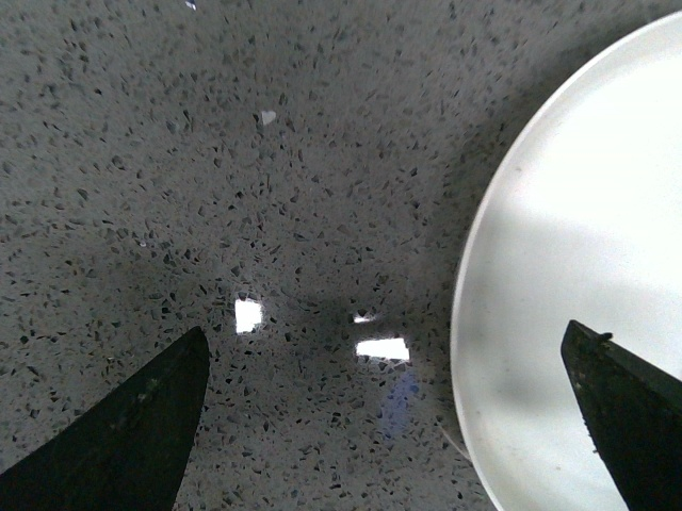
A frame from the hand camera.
> State the distance between the gripper fingertips and the plate at pixel (577, 234). (Unit: centimetres) Roughly is fine.
8cm.
